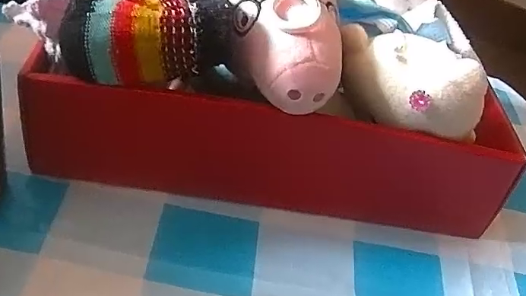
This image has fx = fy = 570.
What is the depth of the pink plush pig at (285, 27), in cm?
28.0
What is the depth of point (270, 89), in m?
0.264
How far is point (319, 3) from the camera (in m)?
0.257
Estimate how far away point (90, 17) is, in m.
0.254
